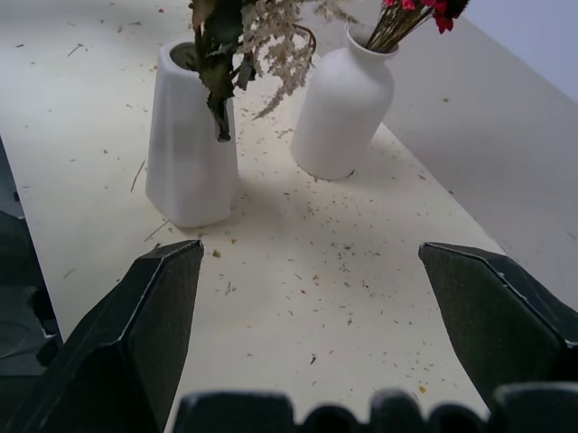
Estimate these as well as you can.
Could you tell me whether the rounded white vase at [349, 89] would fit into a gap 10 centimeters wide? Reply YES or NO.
YES
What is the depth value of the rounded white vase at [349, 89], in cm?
30 centimeters
